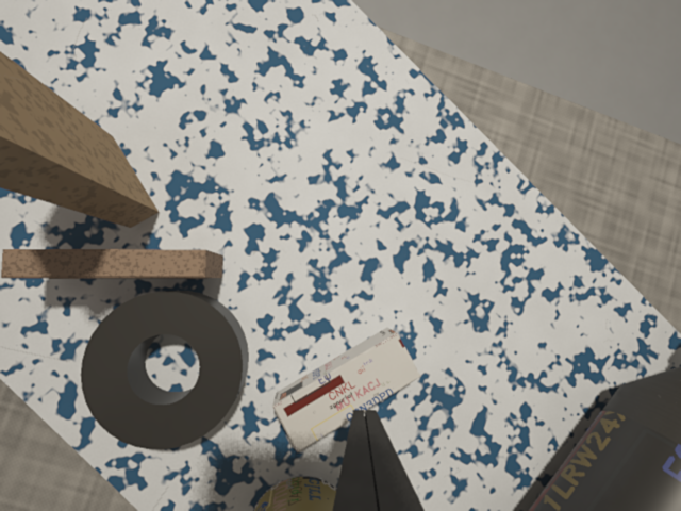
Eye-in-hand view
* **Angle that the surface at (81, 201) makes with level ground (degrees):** 90
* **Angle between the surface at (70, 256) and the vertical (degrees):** 87
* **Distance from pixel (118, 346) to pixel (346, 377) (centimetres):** 10.6
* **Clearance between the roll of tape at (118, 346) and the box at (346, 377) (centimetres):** 1.7
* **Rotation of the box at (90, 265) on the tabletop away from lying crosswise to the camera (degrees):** 0
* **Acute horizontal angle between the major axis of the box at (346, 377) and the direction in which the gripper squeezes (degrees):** 30
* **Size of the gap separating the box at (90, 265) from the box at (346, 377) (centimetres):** 6.6
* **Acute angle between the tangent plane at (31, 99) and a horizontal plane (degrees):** 90
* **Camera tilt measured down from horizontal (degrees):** 83
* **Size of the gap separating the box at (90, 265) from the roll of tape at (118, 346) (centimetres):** 0.6
